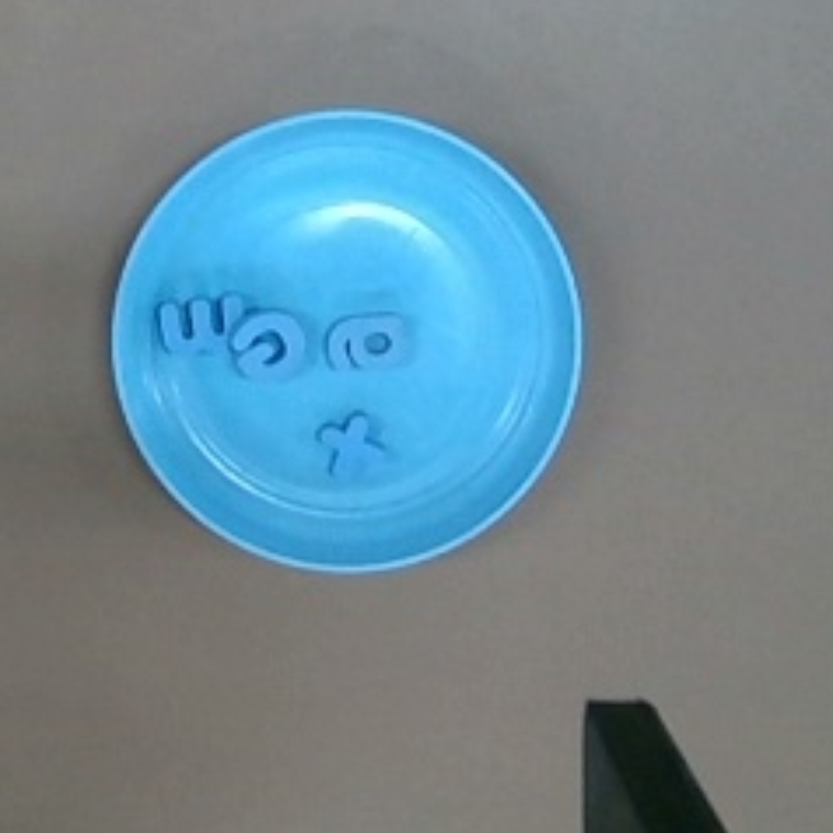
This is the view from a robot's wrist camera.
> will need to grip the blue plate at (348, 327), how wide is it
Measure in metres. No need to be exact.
0.20 metres
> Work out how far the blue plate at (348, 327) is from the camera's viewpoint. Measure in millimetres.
589 millimetres
